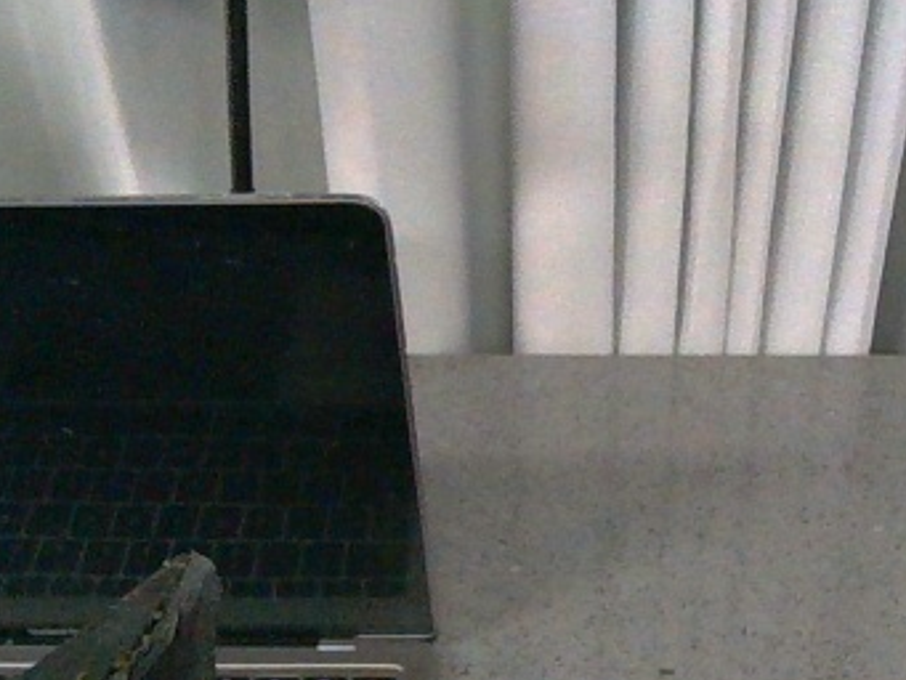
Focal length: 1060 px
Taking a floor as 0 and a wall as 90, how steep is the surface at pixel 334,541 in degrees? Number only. 84
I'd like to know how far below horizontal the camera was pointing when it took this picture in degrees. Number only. 30
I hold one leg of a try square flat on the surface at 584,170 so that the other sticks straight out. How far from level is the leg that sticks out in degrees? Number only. 6
